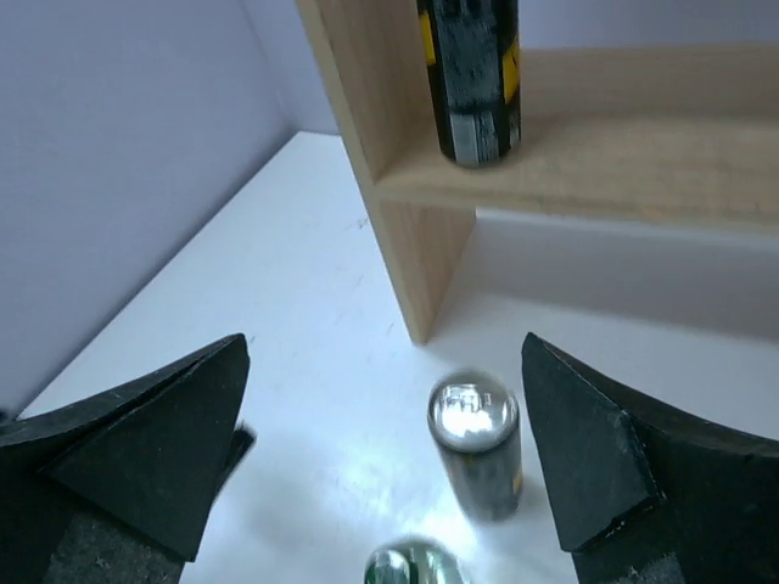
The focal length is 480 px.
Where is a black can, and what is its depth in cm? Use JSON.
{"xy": [469, 35], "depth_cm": 26.1}
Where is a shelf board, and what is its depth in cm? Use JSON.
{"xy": [659, 169], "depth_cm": 29.3}
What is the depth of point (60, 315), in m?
0.585
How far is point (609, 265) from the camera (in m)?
0.518
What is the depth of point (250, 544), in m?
0.410
